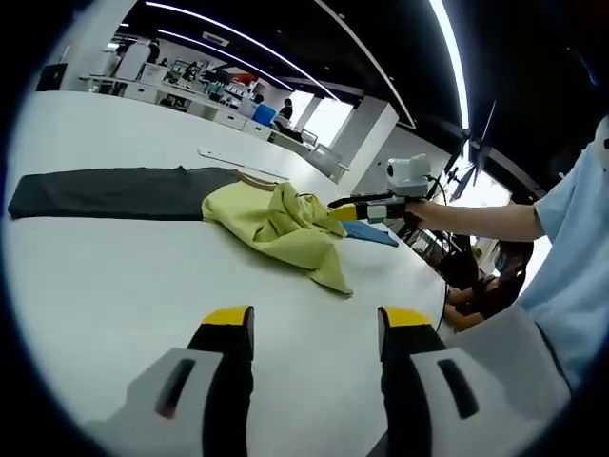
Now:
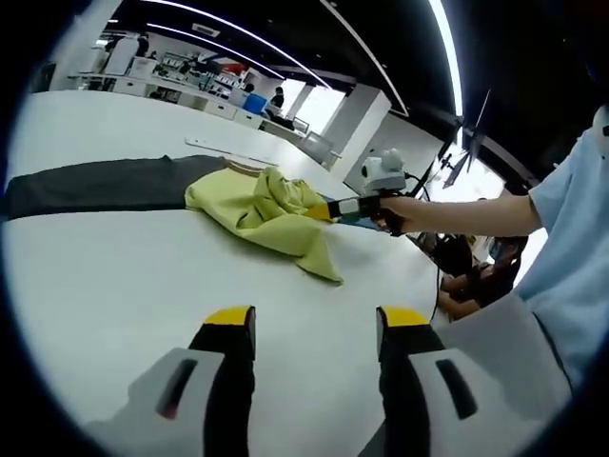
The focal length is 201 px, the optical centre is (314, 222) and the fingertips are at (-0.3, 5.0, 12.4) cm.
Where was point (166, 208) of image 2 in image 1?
[183, 219]
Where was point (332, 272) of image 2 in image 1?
[343, 285]
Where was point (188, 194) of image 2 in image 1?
[205, 206]
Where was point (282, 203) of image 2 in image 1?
[296, 218]
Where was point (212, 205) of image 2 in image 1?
[229, 218]
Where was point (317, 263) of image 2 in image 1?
[329, 276]
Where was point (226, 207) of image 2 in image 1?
[244, 220]
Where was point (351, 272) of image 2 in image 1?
[361, 285]
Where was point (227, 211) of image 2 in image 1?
[245, 225]
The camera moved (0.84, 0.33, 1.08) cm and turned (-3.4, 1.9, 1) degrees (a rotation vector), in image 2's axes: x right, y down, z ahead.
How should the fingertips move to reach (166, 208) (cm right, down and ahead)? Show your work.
Same point in image 1: (183, 219)
Lens distortion: too large to triangulate
Estimated depth ≈ 18.5 cm
Right of the camera ≈ -16.9 cm
Down from the camera ≈ -1.6 cm
From the fingertips = (right, down, depth) - fingertips = (-16.9, -1.6, 18.5) - (-0.3, 5.0, 12.4) = (-16.6, -6.6, 6.1) cm
Is that point where the fingertips would close? no
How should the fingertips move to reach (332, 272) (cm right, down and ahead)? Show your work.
Same point in image 1: (343, 285)
Lens distortion: small
Corrected for the turn = (343, 285) rotated by (3.4, -1.9, -1) degrees = (337, 271)
Parallax in x = 337 - 332 = 5 px, too small to triangulate
Estimated depth ≈ 24.2 cm
Right of the camera ≈ 2.2 cm
Down from the camera ≈ 6.2 cm
From the fingertips = (right, down, depth) - fingertips = (2.2, 6.2, 24.2) - (-0.3, 5.0, 12.4) = (2.5, 1.2, 11.8) cm
Is that point where the fingertips would close? no
